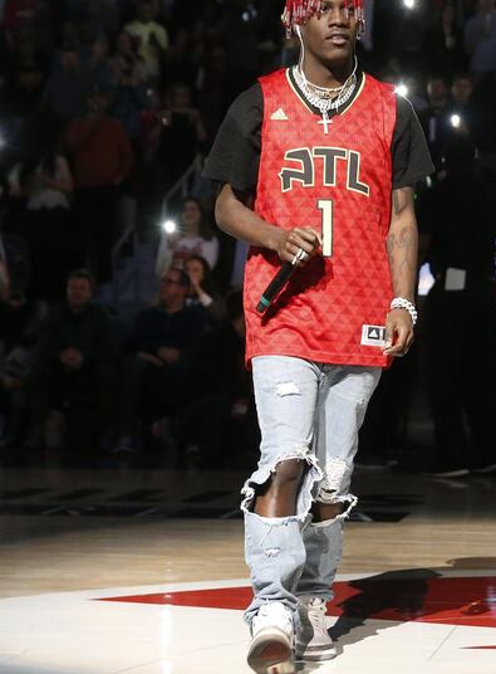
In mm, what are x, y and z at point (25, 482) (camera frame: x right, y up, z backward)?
(-1283, -837, -10714)

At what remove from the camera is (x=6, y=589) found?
6514mm

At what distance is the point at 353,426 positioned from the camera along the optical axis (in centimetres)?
515

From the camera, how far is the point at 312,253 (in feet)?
15.6

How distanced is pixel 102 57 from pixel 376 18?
8.71 feet

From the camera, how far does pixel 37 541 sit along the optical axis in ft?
26.0

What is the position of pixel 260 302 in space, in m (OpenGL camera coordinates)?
(0.03, 0.09, -4.97)

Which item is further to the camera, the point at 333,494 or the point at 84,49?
the point at 84,49

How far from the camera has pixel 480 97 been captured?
15.1 meters

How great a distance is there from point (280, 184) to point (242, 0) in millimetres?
12340

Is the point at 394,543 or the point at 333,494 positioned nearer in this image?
the point at 333,494

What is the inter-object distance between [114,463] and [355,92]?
7231 millimetres

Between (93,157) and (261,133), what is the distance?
9.97 metres

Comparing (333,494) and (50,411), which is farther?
(50,411)

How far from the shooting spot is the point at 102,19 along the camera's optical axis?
17536 millimetres

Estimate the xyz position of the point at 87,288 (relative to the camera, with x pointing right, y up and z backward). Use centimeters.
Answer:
(-114, 34, -1321)

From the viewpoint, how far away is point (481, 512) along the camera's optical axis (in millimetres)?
9275

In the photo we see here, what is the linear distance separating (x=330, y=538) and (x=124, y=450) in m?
7.86

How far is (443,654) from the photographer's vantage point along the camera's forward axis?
5118 mm

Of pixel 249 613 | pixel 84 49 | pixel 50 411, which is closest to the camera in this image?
pixel 249 613

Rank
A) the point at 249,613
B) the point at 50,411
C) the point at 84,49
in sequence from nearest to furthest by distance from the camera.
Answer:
the point at 249,613 → the point at 50,411 → the point at 84,49

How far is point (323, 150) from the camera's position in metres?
5.05

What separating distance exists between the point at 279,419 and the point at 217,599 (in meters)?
1.54
